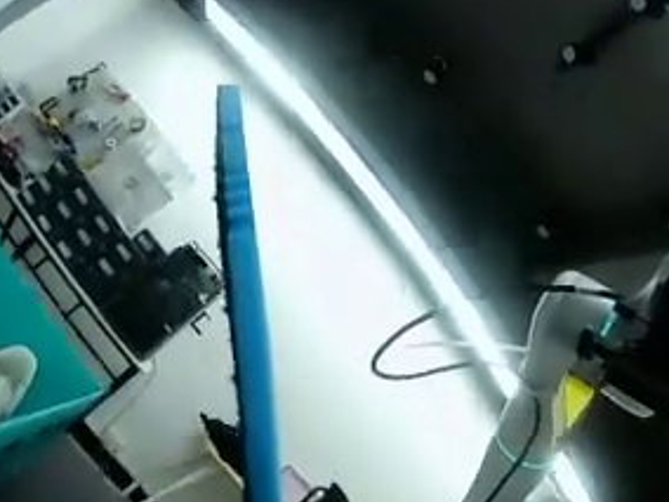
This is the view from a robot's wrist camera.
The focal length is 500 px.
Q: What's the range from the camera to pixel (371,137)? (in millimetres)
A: ~3460 millimetres
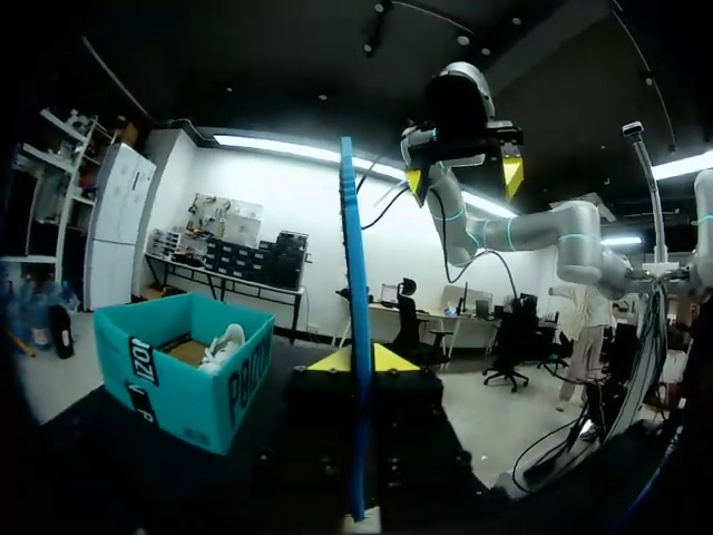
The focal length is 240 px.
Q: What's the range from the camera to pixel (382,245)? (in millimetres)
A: ~3193 millimetres
